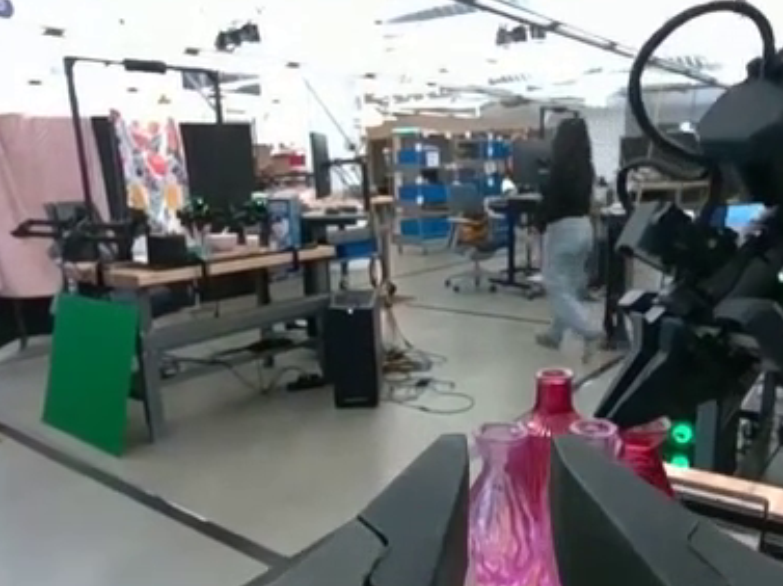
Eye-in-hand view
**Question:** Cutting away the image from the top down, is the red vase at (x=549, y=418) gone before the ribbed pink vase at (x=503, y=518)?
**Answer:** Yes

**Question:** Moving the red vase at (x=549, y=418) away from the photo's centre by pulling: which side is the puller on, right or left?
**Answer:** Right

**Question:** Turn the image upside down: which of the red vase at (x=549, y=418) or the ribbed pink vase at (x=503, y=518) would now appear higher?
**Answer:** The ribbed pink vase

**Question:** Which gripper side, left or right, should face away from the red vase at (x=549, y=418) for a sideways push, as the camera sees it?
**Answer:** Left

